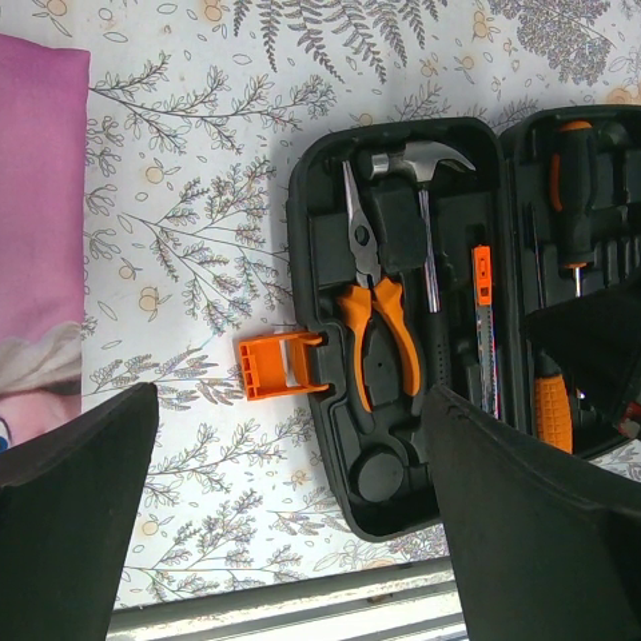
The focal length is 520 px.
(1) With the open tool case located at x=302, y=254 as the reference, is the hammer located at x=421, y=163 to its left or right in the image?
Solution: right
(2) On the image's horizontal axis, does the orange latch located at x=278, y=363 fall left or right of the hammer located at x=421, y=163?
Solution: left
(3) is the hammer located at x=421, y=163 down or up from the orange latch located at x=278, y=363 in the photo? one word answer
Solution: up
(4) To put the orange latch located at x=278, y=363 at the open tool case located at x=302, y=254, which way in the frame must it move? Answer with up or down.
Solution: up
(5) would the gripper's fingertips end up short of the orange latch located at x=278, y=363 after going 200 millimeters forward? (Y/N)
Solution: N
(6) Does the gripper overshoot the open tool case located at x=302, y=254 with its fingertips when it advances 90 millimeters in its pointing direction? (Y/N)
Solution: N
